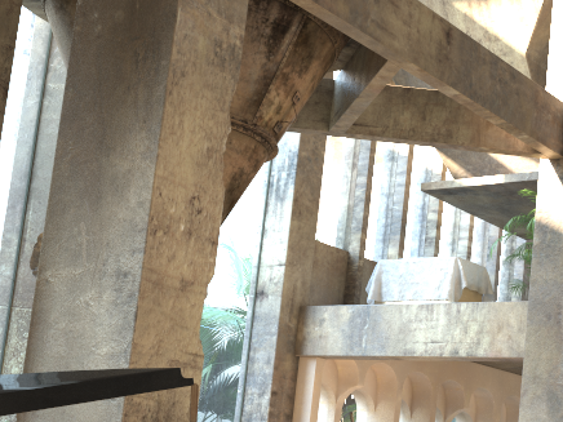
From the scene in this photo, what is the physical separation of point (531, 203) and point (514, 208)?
46cm

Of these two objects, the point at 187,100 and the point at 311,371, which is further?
the point at 311,371

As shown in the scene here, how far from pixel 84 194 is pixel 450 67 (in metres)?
5.04

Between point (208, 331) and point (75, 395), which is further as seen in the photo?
point (208, 331)

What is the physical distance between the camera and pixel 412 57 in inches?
442

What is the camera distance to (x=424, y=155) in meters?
57.8

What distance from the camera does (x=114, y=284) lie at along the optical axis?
24.6 feet

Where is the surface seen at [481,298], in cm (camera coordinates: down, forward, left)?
(123, 1578, -281)

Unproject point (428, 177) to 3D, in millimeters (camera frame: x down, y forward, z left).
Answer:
(-564, 19083, -2466)

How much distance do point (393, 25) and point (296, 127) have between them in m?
2.93

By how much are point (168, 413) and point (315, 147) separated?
967 cm

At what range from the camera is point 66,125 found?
827cm

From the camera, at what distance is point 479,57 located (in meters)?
12.1

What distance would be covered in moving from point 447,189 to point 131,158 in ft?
33.1

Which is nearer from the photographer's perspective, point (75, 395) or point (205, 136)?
point (75, 395)

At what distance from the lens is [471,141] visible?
13.5 metres

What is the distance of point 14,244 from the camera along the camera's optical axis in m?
41.0

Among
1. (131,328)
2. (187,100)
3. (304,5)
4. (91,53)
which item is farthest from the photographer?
(304,5)

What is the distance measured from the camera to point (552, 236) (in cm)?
1326

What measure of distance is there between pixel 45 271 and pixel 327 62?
4799 mm

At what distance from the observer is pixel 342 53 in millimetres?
12965

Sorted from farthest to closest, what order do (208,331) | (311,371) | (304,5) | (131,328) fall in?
(208,331)
(311,371)
(304,5)
(131,328)

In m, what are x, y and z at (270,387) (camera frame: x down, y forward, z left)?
(2.45, 15.67, 0.15)
